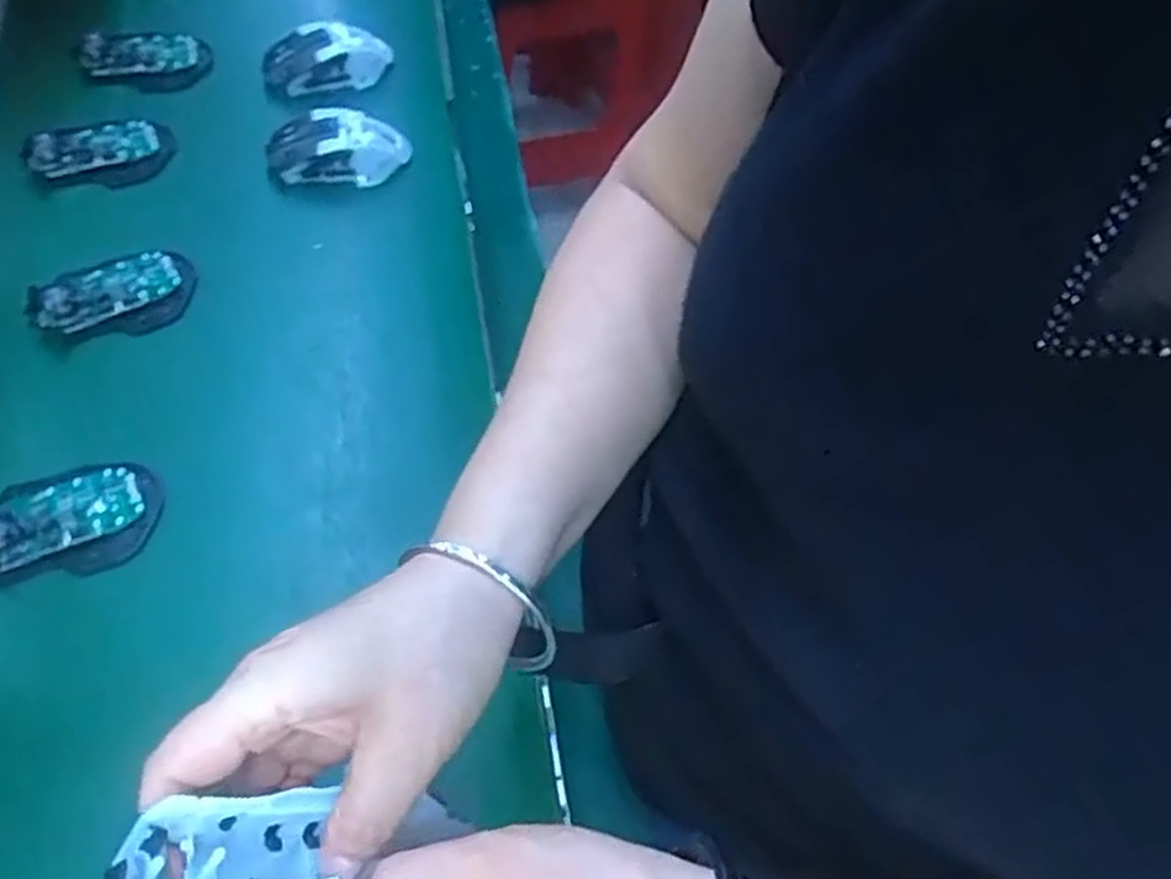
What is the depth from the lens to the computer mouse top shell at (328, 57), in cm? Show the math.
Opposite edges: (262, 66), (393, 51)
Actual span across the line of sight ≈ 11.8 cm
Apparent span = sqrt((393 - 262)^2 + (66 - 51)^2) = 132 px
Focal length ≈ 890 px
Depth = focal length * actual span / apparent span = 890 * 11.8 / 132 = 79.6 cm
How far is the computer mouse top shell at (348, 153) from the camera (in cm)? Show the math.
Opposite edges: (266, 147), (412, 149)
Actual span across the line of sight ≈ 12.1 cm
Apparent span = sqrt((412 - 266)^2 + (149 - 147)^2) = 146 px
Depth = focal length * actual span / apparent span = 890 * 12.1 / 146 = 73.8 cm
